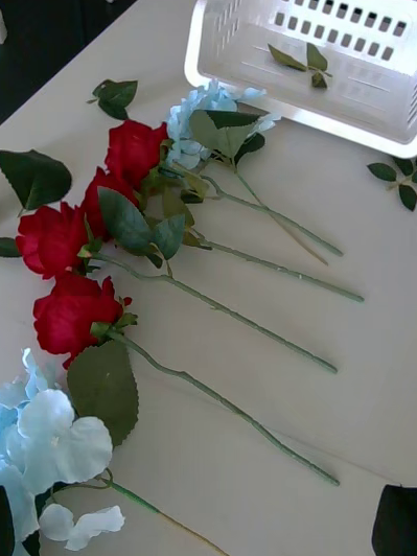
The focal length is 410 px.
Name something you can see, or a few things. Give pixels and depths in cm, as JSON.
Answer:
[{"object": "loose leaf sprig", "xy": [317, 59], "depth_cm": 72.0}]

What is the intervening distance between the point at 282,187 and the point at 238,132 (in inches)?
4.28

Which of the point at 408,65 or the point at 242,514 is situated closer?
the point at 242,514

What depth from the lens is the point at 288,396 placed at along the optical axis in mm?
404

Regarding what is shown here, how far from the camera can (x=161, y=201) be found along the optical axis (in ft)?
1.675

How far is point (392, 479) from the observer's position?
1.222ft

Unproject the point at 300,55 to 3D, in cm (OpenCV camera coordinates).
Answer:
(16.2, -39.3, 74.2)

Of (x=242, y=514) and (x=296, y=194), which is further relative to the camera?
(x=296, y=194)

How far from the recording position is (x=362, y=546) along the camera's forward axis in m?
0.339

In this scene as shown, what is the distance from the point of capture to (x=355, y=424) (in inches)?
15.62

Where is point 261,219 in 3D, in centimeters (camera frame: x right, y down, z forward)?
(6.8, -7.4, 52.9)

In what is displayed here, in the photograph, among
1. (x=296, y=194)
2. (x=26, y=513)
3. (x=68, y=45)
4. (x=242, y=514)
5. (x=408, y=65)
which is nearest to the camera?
(x=26, y=513)

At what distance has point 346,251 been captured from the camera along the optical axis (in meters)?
0.518

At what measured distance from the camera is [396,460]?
383mm

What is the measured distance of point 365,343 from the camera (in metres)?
0.449

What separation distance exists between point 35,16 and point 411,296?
95.06 inches

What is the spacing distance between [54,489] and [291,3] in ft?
2.747

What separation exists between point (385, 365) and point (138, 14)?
29.31 inches
